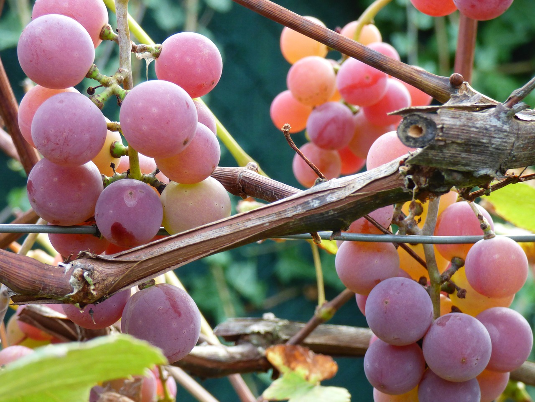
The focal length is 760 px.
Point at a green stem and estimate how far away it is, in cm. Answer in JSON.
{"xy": [318, 274], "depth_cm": 27.4}
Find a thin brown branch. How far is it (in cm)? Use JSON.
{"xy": [465, 47], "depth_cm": 24.5}
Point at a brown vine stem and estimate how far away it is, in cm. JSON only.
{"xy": [322, 315], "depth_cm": 25.6}
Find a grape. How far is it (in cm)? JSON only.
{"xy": [163, 319], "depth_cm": 17.3}
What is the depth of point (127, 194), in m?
0.173
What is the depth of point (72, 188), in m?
0.174
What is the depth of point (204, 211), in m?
0.180
